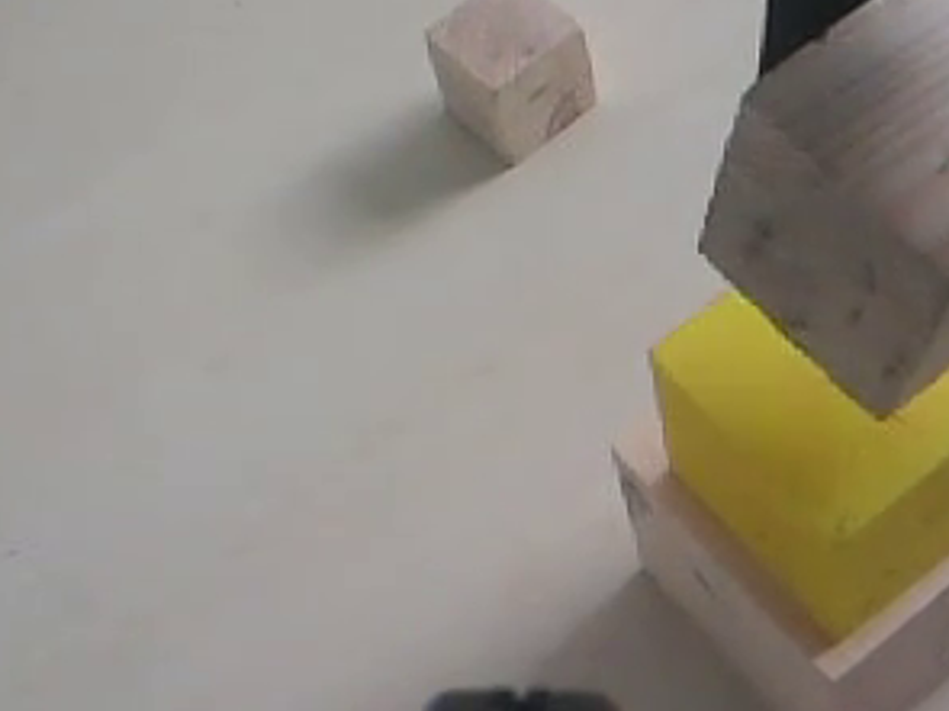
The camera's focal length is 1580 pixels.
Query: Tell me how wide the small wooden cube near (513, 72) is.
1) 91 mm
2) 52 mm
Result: 2
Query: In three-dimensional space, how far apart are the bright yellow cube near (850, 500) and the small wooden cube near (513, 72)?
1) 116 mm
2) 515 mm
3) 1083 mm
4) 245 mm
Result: 4
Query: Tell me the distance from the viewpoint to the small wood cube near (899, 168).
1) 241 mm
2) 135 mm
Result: 1
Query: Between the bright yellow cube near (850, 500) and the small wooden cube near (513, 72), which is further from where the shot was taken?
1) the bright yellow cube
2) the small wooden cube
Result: 2
